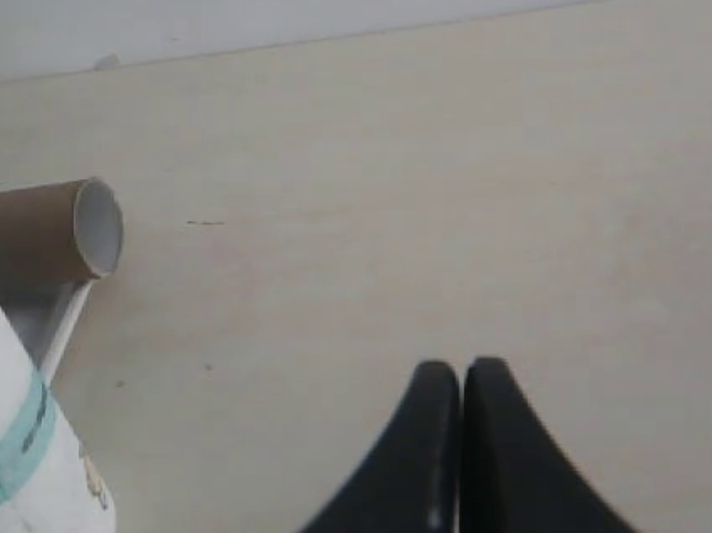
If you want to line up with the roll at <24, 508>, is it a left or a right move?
Left, as far as I can tell.
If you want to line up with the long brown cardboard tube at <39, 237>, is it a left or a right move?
Left, as far as I can tell.
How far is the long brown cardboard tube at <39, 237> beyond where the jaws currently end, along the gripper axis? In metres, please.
Roughly 0.242 metres ahead of the tips.
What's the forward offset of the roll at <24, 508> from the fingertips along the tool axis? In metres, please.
Something like 0.112 metres.
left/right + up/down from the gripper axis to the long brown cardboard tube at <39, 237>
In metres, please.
The gripper should go 0.187 metres to the left and 0.074 metres down.
